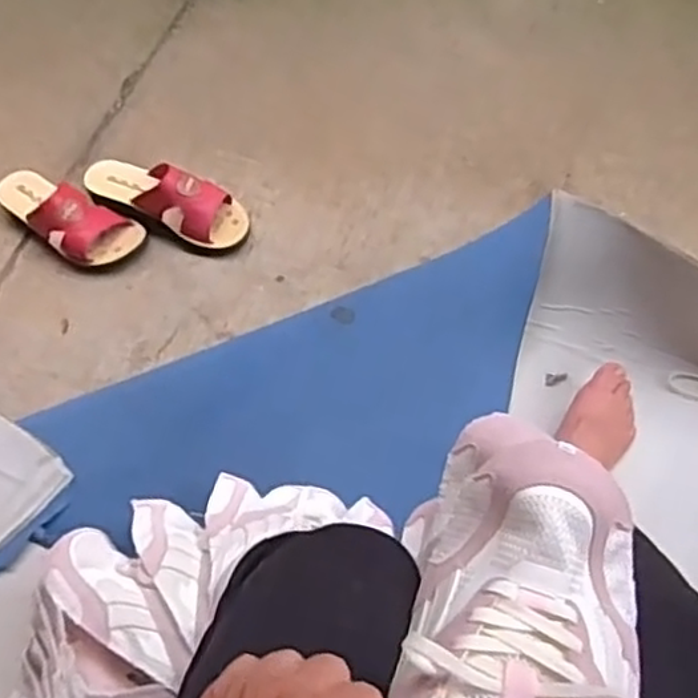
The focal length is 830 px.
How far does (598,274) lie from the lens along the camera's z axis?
939 millimetres

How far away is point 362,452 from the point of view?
903 millimetres

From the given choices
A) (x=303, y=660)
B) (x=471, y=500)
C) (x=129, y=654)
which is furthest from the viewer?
(x=129, y=654)

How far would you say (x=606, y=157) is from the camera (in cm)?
109.6

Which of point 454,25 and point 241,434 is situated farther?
point 454,25

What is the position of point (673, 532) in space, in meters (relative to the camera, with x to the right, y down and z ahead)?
(0.358, 0.201, 0.894)

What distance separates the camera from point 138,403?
92.5cm

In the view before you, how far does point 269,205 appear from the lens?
1111 mm

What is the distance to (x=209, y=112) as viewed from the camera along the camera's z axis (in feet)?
3.981

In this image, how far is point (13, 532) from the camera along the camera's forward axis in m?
0.899

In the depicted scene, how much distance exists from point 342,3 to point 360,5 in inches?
1.19

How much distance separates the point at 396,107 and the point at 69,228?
0.487 metres

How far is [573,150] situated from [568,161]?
0.81 inches

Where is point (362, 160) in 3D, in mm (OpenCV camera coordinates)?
(21, -265, 1158)

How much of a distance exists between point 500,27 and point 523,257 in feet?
1.703

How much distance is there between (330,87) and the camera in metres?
1.229

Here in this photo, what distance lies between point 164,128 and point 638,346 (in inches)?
28.60

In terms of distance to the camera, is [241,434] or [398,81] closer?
[241,434]

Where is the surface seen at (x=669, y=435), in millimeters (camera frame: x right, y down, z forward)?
(362, 97, 915)

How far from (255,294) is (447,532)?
0.605 metres

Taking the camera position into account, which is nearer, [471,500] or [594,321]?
[471,500]

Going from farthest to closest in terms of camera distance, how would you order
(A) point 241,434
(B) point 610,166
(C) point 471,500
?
(B) point 610,166 > (A) point 241,434 > (C) point 471,500

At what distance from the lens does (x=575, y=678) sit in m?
0.405
